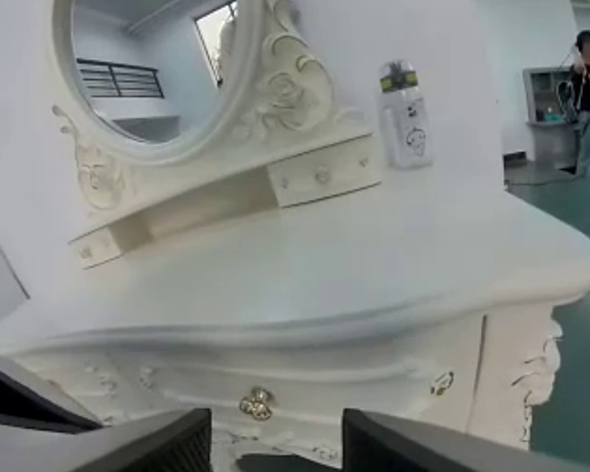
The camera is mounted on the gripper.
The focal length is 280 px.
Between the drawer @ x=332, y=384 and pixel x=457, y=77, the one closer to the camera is the drawer @ x=332, y=384.
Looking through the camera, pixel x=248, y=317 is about 7.9 in away.
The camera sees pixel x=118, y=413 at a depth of 13.5 in.
